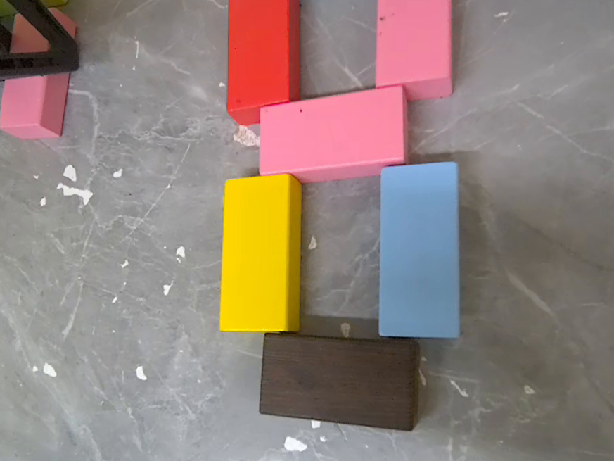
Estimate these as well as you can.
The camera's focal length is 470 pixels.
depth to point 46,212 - 25.0 cm
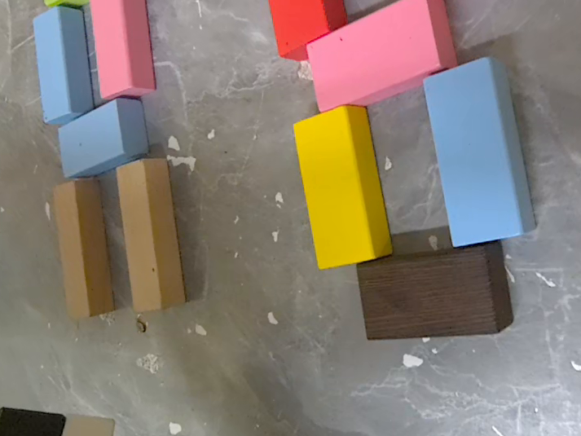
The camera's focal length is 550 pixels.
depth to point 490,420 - 20.6 cm
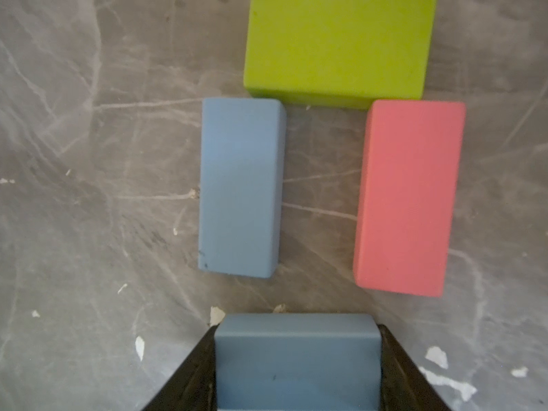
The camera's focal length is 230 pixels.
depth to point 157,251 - 9.7 cm
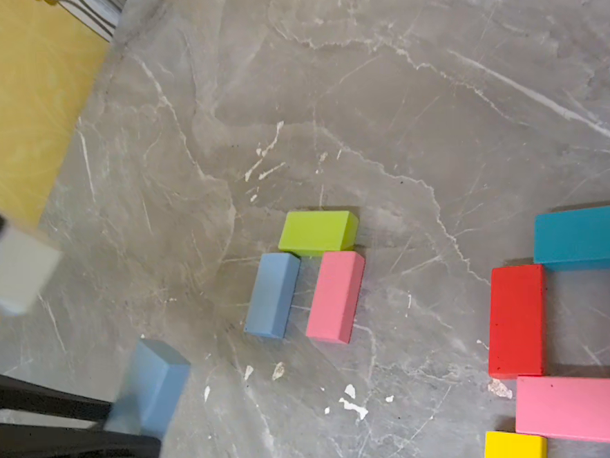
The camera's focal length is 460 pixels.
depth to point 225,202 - 45.6 cm
